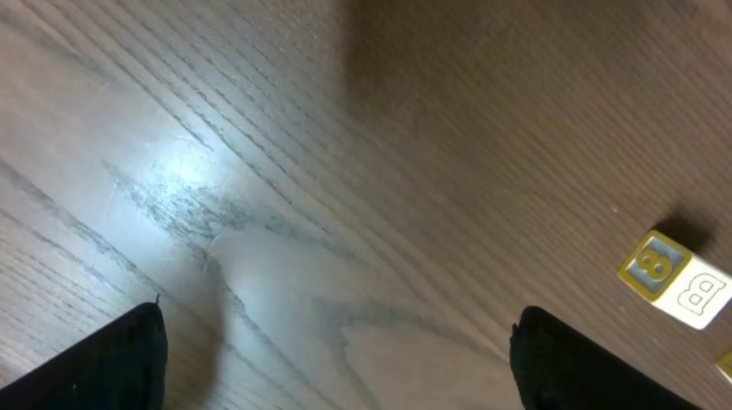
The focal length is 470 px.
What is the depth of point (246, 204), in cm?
22.3
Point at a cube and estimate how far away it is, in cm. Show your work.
Pixel: (686, 287)
Edges: (659, 309), (694, 254)
Apparent size = √((694 − 659)² + (309 − 254)²) = 65 px
Actual size ≈ 2.9 cm
Depth = focal length × actual size / apparent size = 470 × 2.9 / 65 = 21.0 cm
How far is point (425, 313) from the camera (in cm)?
24.4
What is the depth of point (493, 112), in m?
0.21
